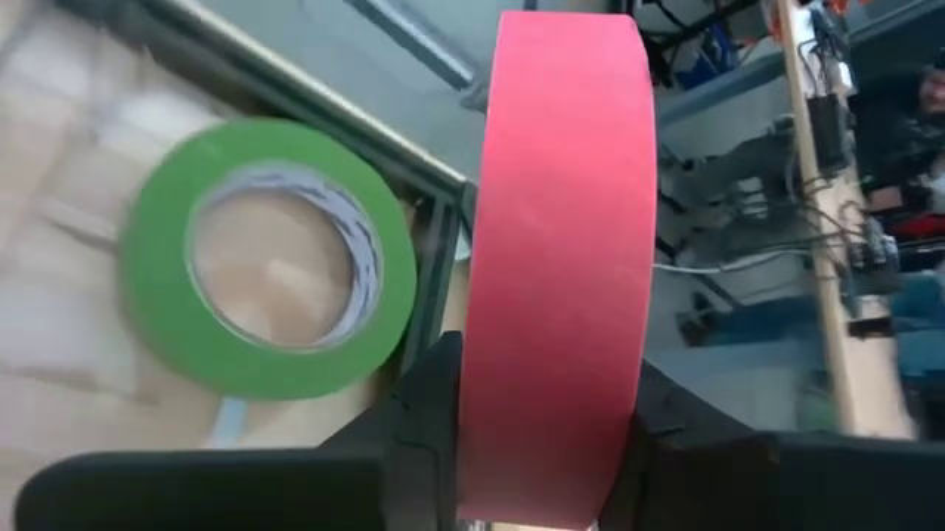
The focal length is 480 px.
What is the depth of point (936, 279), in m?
1.418
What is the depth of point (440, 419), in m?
0.066
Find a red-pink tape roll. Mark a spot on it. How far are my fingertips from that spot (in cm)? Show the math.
Where the fingertips would meet: at (514, 350), depth ≈ 10.9 cm
Red-pink tape roll: at (560, 251), depth ≈ 6.8 cm
Forward = object depth - fingertip depth = 6.8 - 10.9 = -4.1 cm
Right of the fingertips ≈ 0.2 cm
Down from the fingertips ≈ -2.1 cm
Total distance = √(forward² + right² + down²) = √((-4.1)² + 0.2² + (-2.1)²) = 4.6 cm
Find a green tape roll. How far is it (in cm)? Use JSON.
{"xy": [267, 263], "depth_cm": 21.9}
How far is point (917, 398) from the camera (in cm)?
161.4
